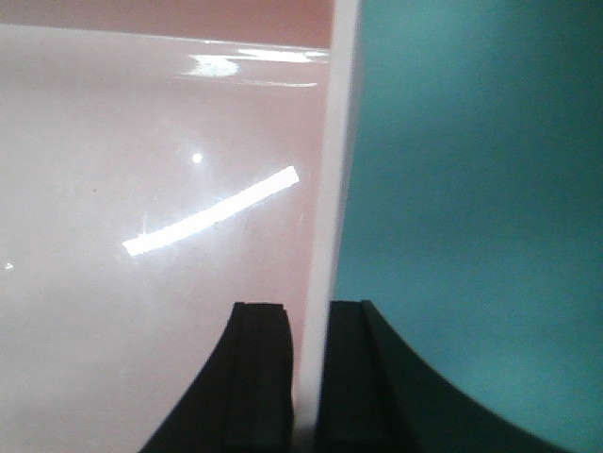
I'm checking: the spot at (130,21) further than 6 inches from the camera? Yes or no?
yes
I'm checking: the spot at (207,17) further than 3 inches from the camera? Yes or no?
yes
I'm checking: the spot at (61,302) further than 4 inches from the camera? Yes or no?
yes
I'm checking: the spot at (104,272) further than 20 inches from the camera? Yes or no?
no
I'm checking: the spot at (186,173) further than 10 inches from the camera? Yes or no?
no
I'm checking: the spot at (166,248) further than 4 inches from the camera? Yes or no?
yes
